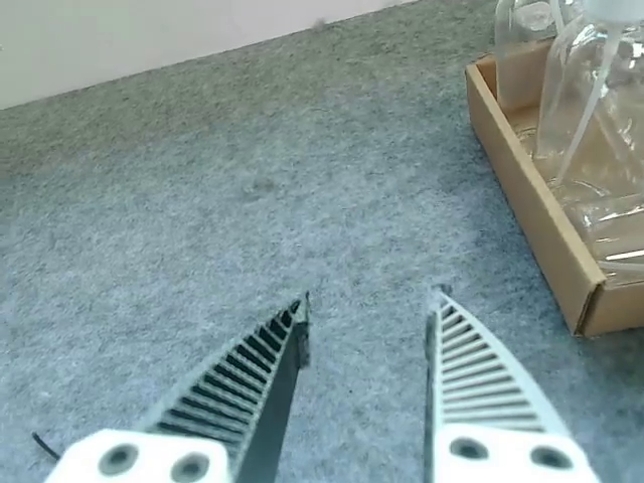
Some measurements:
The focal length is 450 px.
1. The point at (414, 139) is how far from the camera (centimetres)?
28.9cm
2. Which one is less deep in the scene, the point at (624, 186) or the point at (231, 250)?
the point at (624, 186)
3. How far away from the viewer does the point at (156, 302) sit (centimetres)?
26.0cm
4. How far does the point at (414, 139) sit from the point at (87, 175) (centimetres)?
25.4cm
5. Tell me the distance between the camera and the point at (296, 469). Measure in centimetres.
18.5cm
